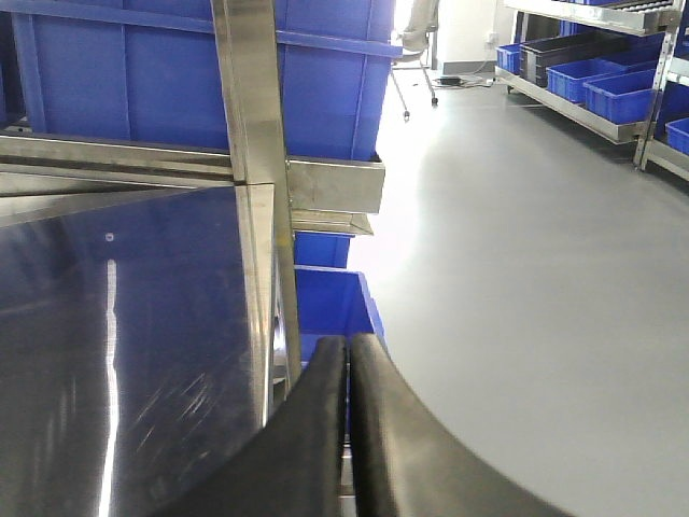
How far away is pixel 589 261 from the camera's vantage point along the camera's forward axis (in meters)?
2.044

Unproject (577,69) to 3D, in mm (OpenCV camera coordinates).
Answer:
(1590, -1188, 3636)

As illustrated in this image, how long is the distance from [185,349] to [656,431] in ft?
4.370

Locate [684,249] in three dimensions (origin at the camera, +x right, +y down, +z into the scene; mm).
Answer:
(1341, 20, 2112)

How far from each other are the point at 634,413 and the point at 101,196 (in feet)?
4.399

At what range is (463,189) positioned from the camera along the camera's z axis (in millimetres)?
2719

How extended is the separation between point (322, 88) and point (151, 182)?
0.249 m

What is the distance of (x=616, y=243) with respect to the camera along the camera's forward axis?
216.5 cm

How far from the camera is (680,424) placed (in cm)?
131.8

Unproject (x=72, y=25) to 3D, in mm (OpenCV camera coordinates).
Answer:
(-318, -258, 631)

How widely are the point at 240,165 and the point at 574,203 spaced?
2.254m

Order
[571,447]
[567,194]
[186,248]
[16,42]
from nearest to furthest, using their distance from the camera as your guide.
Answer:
1. [186,248]
2. [16,42]
3. [571,447]
4. [567,194]

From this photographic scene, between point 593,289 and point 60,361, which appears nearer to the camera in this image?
point 60,361

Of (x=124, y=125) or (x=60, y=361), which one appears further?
(x=124, y=125)

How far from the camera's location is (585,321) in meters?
1.696

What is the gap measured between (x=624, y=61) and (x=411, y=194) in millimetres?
1926

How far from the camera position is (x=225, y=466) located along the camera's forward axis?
67 millimetres

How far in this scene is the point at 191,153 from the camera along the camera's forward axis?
2.184 feet

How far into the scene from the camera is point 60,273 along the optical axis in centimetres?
45.7

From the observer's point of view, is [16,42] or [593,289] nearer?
[16,42]

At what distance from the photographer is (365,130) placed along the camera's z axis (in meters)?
0.735

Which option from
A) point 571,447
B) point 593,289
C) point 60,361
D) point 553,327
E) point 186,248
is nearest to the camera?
point 60,361

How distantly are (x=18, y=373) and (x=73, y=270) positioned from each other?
0.135 metres
